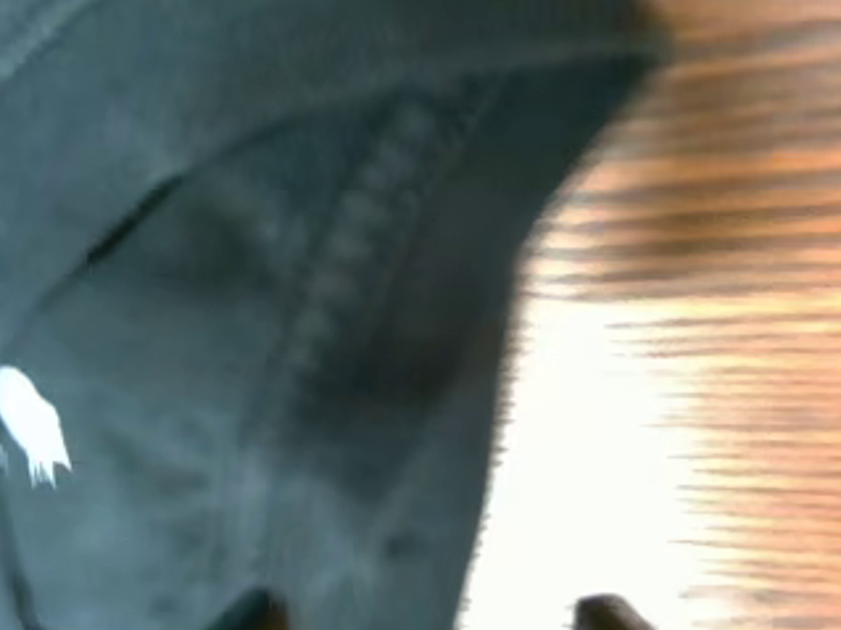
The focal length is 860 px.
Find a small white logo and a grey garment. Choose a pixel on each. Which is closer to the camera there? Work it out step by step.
Small white logo: pixel (27, 415), depth ≈ 14.2 cm
Grey garment: pixel (122, 119), depth ≈ 12.0 cm
Compare the depths: 12.0 < 14.2
Closer: grey garment
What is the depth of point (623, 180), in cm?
12.0
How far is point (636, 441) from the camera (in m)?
0.136
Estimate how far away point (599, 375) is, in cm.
13.2
